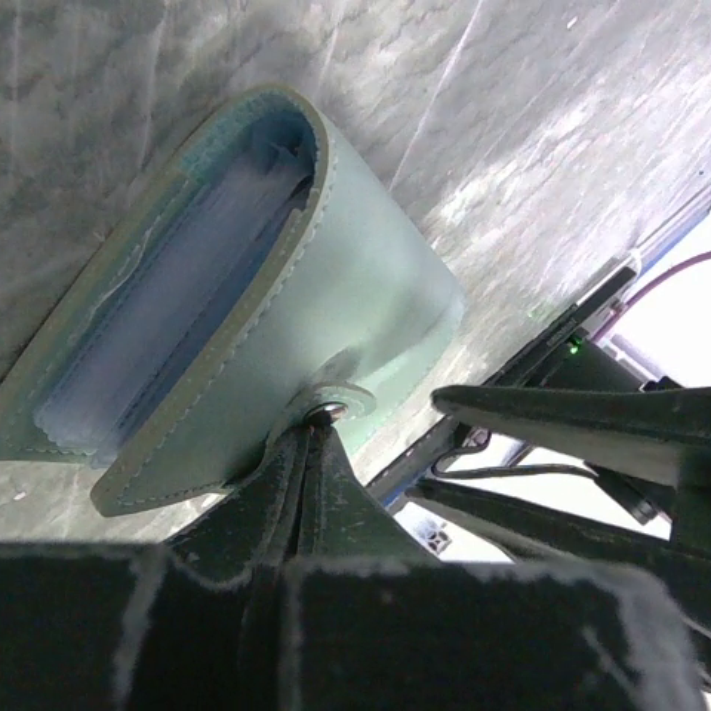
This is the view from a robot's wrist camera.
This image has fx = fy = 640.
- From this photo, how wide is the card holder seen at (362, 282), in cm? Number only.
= 7
